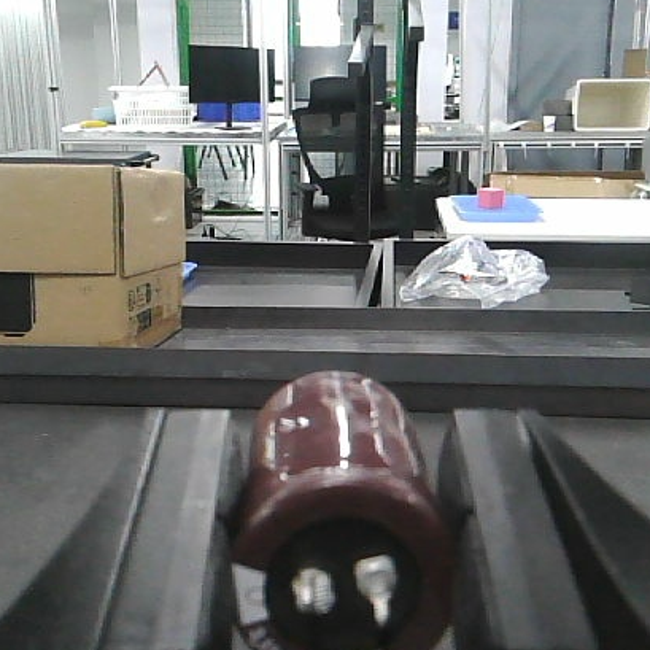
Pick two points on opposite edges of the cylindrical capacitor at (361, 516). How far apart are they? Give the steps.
Physical span: about 2.3 cm
Edges: (240, 516), (439, 516)
Apparent span = 439 - 240 = 199 px
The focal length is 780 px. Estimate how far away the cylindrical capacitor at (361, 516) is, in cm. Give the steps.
Distance from the camera = focal length * physical span / apparent span = 780 * 2.3 / 199 = 9.0 cm
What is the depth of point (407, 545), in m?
0.09
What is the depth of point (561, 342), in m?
1.09
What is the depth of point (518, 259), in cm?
160.1
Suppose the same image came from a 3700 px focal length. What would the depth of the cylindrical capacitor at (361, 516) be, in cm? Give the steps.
Distance from the camera = focal length * physical span / apparent span = 3700 * 2.3 / 199 = 42.8 cm
